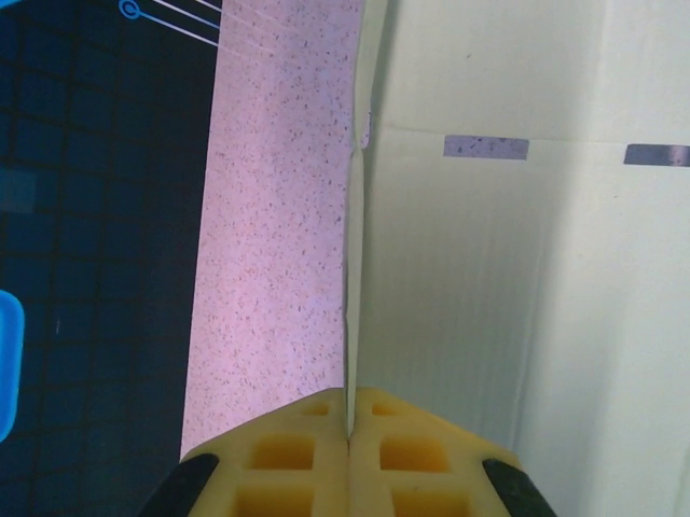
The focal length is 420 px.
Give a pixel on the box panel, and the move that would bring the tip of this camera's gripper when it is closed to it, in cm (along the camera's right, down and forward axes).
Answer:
(485, 280), offset (5.4, -2.5, 7.3)

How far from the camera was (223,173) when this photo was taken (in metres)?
0.403

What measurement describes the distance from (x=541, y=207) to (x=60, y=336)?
15.31 inches

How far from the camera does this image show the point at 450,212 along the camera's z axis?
167mm

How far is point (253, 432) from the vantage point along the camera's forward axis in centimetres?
7.0

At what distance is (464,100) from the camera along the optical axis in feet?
0.559

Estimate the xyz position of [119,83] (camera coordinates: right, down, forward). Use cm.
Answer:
(-20.5, -15.9, 37.8)

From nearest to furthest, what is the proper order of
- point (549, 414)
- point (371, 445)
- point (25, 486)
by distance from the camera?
point (371, 445), point (549, 414), point (25, 486)

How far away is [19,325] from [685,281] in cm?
43.6

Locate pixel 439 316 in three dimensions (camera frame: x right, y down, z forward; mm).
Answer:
(37, 23, 165)

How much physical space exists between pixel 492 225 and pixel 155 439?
40.4cm

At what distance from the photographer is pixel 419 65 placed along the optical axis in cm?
17.6

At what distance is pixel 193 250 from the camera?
1.415ft

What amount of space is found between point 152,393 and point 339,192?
0.959ft

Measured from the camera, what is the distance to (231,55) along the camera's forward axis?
1.342 ft

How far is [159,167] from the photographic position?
0.404 metres

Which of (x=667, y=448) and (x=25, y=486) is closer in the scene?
(x=667, y=448)

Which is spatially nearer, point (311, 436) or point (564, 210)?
point (311, 436)
